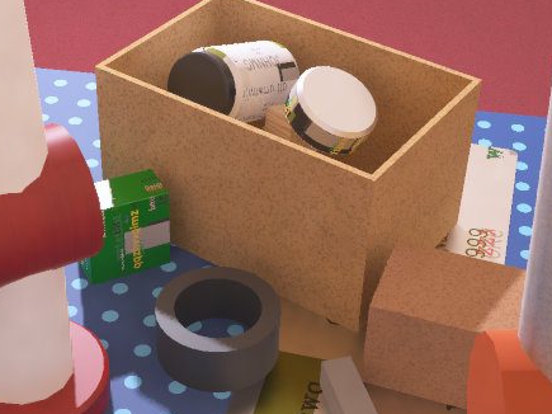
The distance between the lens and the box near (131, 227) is 1048 millimeters.
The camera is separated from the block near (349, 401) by 924 millimeters.
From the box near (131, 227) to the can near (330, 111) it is 214 millimeters.
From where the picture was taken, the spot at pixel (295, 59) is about 1170 millimeters away.
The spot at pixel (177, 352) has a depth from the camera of 951 millimeters.
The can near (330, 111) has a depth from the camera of 1055 millimeters.
